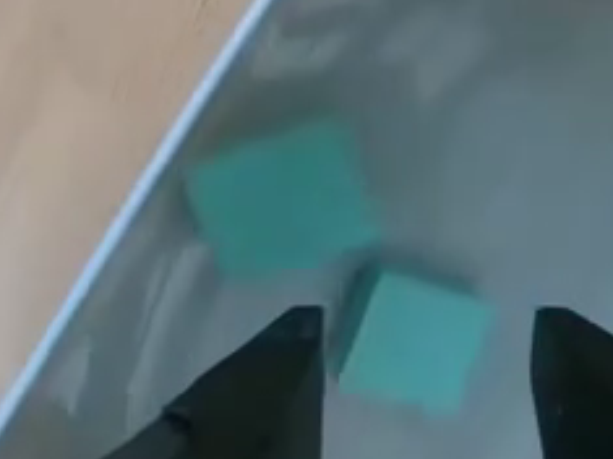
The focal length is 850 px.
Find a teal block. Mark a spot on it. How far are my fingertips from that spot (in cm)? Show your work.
Where the fingertips would meet: pixel (444, 351), depth ≈ 11.0 cm
Teal block: pixel (275, 194), depth ≈ 18.4 cm
Ahead = object depth − fingertip depth = 18.4 − 11.0 = 7.4 cm
Right of the fingertips ≈ -3.0 cm
Down from the fingertips ≈ -2.1 cm
Distance = √(ahead² + right² + down²) = √(7.4² + (-3.0)² + (-2.1)²) = 8.3 cm
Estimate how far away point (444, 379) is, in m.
0.20
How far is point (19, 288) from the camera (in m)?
0.19
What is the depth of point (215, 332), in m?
0.20
